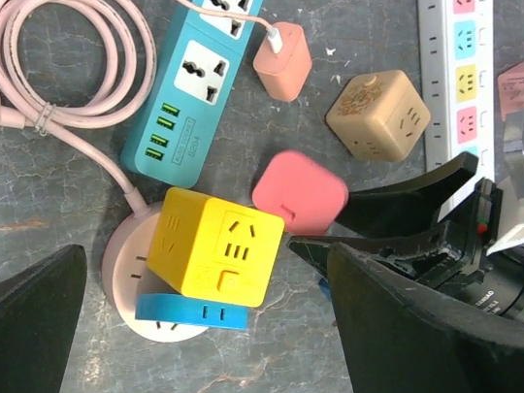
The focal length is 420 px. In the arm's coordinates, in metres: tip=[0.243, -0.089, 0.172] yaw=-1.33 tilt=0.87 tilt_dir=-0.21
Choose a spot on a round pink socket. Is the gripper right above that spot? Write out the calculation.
Round pink socket: pixel (299, 191)
Going straight down, the gripper lands at: (99, 203)
Error right in the picture ≈ 0.145 m
Error up in the picture ≈ 0.004 m
Picture right, in the arm's axes = (cos(yaw), sin(yaw)) = (cos(-1.33), sin(-1.33)) = (0.238, -0.971)
Picture up, in the arm's axes = (-sin(yaw), cos(yaw)) = (0.971, 0.238)
Move = error right × picture right + error up × picture up = 0.145 × (0.238, -0.971) + 0.004 × (0.971, 0.238) = (0.038, -0.140) m
Goal = tip + move = (0.243, -0.089) + (0.038, -0.140) = (0.281, -0.229) m
Distance to move = √(0.038² + (-0.140)²) = 0.145 m
Lined up (within 0.02 m)? 0.145 ≥ 0.02, so no
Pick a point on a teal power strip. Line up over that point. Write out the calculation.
Teal power strip: pixel (202, 49)
Going straight down, the gripper lands at: (99, 203)
Error right in the picture ≈ 0.066 m
Error up in the picture ≈ 0.103 m
Picture right, in the arm's axes = (cos(yaw), sin(yaw)) = (cos(-1.33), sin(-1.33)) = (0.238, -0.971)
Picture up, in the arm's axes = (-sin(yaw), cos(yaw)) = (0.971, 0.238)
Move = error right × picture right + error up × picture up = 0.066 × (0.238, -0.971) + 0.103 × (0.971, 0.238) = (0.116, -0.040) m
Goal = tip + move = (0.243, -0.089) + (0.116, -0.040) = (0.359, -0.129) m
Distance to move = √(0.116² + (-0.040)²) = 0.123 m
Lined up before the move (within 0.02 m)? 0.123 ≥ 0.02, so no
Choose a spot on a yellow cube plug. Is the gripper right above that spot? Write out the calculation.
Yellow cube plug: pixel (216, 240)
Going straight down, the gripper lands at: (99, 203)
Error right in the picture ≈ 0.047 m
Error up in the picture ≈ -0.015 m
Picture right, in the arm's axes = (cos(yaw), sin(yaw)) = (cos(-1.33), sin(-1.33)) = (0.238, -0.971)
Picture up, in the arm's axes = (-sin(yaw), cos(yaw)) = (0.971, 0.238)
Move = error right × picture right + error up × picture up = 0.047 × (0.238, -0.971) + (-0.015) × (0.971, 0.238) = (-0.003, -0.049) m
Goal = tip + move = (0.243, -0.089) + (-0.003, -0.049) = (0.240, -0.138) m
Distance to move = √((-0.003)² + (-0.049)²) = 0.049 m
Lined up (within 0.02 m)? 0.049 ≥ 0.02, so no
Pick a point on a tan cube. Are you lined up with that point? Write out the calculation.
Tan cube: pixel (379, 113)
Going straight down, the gripper lands at: (99, 203)
Error right in the picture ≈ 0.209 m
Error up in the picture ≈ 0.064 m
Picture right, in the arm's axes = (cos(yaw), sin(yaw)) = (cos(-1.33), sin(-1.33)) = (0.238, -0.971)
Picture up, in the arm's axes = (-sin(yaw), cos(yaw)) = (0.971, 0.238)
Move = error right × picture right + error up × picture up = 0.209 × (0.238, -0.971) + 0.064 × (0.971, 0.238) = (0.112, -0.188) m
Goal = tip + move = (0.243, -0.089) + (0.112, -0.188) = (0.355, -0.277) m
Distance to move = √(0.112² + (-0.188)²) = 0.219 m
Lined up (within 0.02 m)? 0.219 ≥ 0.02, so no
